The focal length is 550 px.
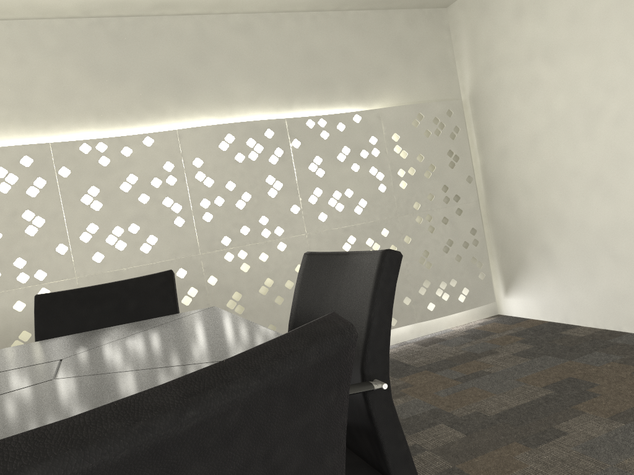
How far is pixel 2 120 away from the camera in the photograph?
2.59m

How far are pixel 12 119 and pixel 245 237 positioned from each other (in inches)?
49.1

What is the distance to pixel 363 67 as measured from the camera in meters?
3.30

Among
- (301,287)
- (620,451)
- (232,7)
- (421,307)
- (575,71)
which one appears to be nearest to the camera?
(301,287)

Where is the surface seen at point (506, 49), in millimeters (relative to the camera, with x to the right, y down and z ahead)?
(1079, -1072, 3132)

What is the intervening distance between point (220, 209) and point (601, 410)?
6.36 ft

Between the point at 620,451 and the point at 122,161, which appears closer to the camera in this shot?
the point at 620,451

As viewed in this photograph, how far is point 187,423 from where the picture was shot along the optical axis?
0.30 metres

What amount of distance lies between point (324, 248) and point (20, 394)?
2.34 metres

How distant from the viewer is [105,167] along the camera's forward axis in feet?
8.83

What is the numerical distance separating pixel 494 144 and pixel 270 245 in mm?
1519

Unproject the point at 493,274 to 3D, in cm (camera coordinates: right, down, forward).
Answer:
(115, 24, 358)

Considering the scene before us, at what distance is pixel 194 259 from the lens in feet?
9.25

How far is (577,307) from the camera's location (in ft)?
9.80

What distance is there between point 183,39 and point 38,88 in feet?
2.50

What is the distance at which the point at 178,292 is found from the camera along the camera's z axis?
2780 mm

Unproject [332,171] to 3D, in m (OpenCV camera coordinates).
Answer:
(0.09, -0.38, 3.13)

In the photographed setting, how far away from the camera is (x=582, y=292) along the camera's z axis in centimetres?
294

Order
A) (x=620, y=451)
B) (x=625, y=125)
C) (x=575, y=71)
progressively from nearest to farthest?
1. (x=620, y=451)
2. (x=625, y=125)
3. (x=575, y=71)

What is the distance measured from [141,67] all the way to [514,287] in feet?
8.25

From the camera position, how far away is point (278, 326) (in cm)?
297

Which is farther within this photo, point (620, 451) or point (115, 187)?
point (115, 187)

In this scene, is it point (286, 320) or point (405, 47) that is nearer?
point (286, 320)
